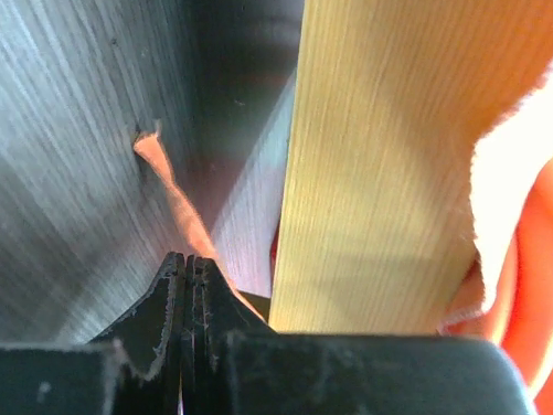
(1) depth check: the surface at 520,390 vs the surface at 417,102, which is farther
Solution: the surface at 417,102
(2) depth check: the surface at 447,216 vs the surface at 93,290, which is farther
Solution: the surface at 93,290
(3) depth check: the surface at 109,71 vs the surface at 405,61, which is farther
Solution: the surface at 109,71
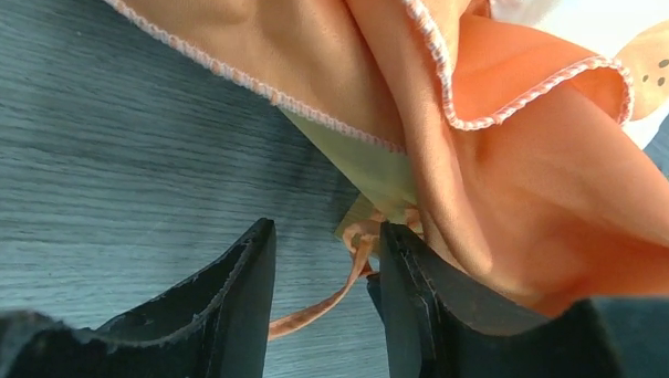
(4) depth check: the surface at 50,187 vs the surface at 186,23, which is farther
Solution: the surface at 50,187
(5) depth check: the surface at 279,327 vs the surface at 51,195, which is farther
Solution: the surface at 279,327
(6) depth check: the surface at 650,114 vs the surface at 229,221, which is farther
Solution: the surface at 229,221
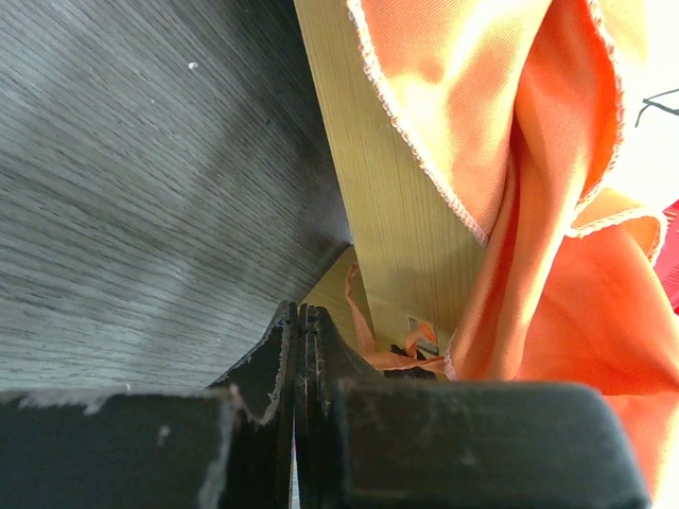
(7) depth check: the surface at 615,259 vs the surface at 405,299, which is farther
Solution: the surface at 405,299
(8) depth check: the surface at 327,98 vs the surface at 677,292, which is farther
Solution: the surface at 677,292
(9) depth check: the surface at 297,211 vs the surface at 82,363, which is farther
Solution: the surface at 297,211
